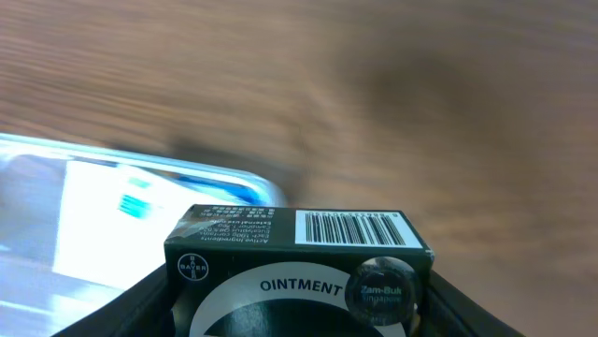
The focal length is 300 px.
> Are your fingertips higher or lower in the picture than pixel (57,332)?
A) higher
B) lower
A
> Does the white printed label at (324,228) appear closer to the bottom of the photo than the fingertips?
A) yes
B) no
B
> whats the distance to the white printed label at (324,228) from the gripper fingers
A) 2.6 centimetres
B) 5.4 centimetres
A
